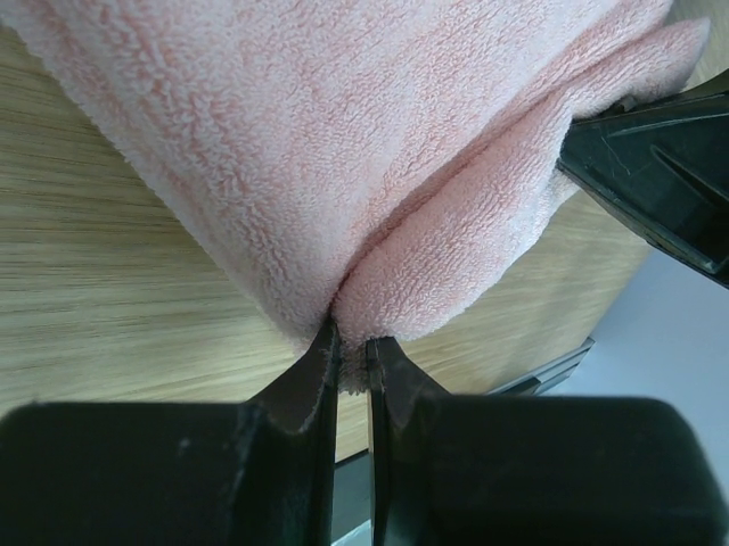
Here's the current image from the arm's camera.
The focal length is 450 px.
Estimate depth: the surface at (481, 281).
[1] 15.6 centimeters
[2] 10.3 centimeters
[1]
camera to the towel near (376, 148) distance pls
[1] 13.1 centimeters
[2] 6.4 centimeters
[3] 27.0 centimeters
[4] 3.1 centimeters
[1]
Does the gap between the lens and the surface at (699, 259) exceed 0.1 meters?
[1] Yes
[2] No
[1]
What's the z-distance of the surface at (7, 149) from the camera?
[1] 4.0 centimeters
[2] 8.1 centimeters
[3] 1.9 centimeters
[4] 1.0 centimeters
[2]
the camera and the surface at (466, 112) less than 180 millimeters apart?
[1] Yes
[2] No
[1]
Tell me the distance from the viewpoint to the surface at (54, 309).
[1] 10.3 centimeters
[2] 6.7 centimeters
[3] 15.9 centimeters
[1]
